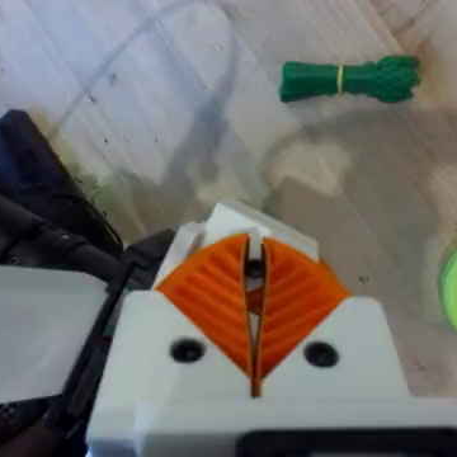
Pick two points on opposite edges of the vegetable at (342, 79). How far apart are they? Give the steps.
Real size ≈ 9.6 cm
Endpoints: (279, 79), (419, 79)
Size in pixels = 419 − 279 = 140 px
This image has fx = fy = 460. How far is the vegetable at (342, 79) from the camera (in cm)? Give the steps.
Depth = focal length × real size / size in pixels = 460 × 9.6 / 140 = 31.5 cm
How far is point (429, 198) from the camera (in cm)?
35.0
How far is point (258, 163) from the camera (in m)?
0.378
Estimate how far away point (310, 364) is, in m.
0.114
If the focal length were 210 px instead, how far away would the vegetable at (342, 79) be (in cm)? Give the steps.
Depth = focal length × real size / size in pixels = 210 × 9.6 / 140 = 14.4 cm
